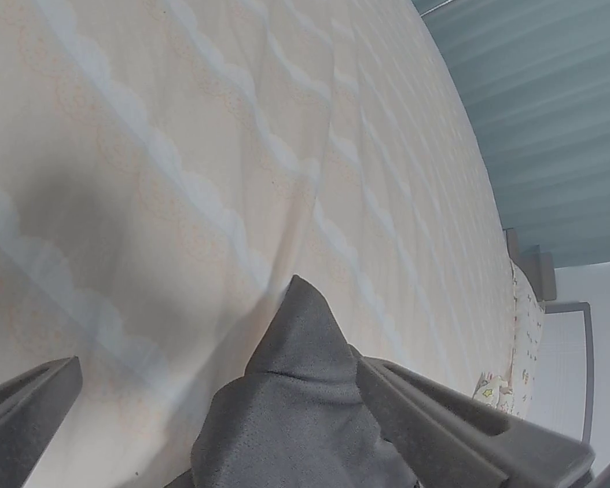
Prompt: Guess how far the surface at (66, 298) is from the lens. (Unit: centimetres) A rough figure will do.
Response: Somewhere near 9 centimetres.

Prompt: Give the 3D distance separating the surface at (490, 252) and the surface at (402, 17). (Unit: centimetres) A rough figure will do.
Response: I'd say 71 centimetres.

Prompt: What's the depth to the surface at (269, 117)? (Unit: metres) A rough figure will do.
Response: 0.19 metres.

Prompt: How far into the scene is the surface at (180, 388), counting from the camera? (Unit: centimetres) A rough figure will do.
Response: It's roughly 12 centimetres from the lens.

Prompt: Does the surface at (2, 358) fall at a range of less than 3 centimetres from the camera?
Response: no

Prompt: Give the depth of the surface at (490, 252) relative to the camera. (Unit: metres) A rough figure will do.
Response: It's about 0.93 metres away.

